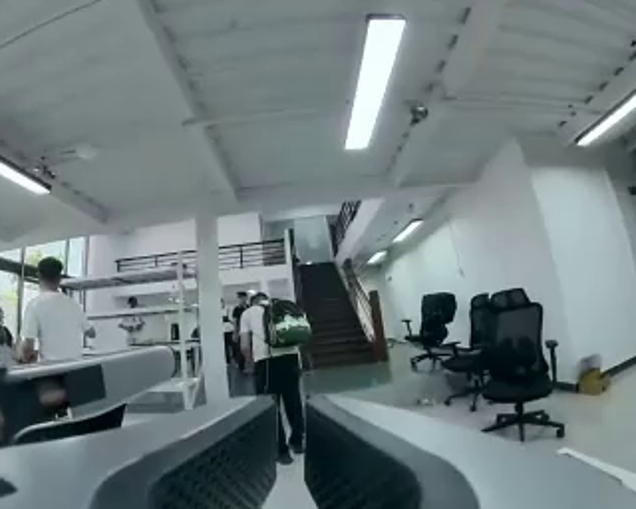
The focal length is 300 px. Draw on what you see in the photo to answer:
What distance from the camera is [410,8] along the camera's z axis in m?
1.594

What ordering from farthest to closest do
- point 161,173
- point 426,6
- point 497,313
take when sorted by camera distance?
point 161,173 > point 497,313 > point 426,6

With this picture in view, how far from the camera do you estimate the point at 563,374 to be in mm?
2629

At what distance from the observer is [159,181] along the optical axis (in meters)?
3.045

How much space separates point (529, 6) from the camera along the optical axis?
153.7 cm

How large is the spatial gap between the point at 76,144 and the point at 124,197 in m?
1.097

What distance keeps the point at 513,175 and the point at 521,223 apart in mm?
582

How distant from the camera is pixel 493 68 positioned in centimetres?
216.5

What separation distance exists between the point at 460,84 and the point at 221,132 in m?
2.096

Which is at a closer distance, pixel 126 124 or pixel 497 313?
pixel 126 124

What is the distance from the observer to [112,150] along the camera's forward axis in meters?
2.364

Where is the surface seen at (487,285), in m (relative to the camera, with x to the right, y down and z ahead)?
(2.339, 0.435, 3.880)

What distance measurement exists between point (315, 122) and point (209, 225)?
69.22 inches

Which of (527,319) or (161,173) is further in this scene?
(161,173)

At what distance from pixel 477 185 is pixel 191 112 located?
12.205ft

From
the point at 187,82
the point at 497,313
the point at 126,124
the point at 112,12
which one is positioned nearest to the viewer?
the point at 112,12

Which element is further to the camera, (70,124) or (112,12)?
(70,124)

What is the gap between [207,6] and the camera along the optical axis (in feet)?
4.517

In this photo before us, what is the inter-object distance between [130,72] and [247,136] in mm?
1208

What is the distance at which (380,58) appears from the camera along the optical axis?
5.046 feet

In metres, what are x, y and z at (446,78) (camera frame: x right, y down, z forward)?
(1.091, -1.454, 2.202)

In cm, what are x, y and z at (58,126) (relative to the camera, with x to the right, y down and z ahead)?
(-216.9, -107.1, 188.4)

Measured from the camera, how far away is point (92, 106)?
1829 mm
